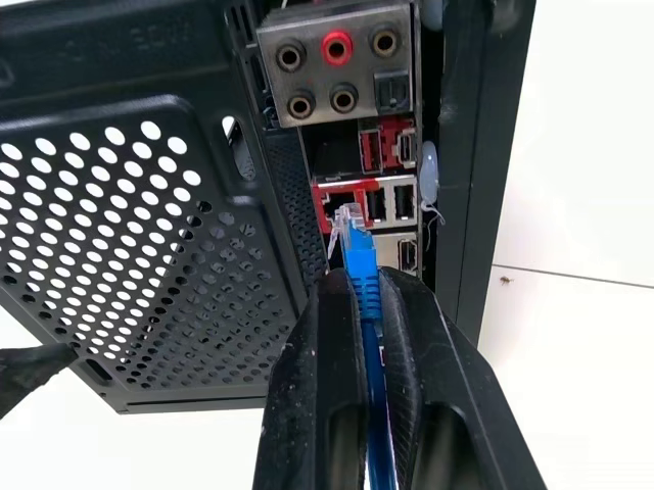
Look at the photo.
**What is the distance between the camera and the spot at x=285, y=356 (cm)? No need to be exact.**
Maybe 7 centimeters.

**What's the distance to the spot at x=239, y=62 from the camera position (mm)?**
I'd estimate 100 millimeters.

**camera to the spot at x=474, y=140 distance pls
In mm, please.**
It's 113 millimeters away.

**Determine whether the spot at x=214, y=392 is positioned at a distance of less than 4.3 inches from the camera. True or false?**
false

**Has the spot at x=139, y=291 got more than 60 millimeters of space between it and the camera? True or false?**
true

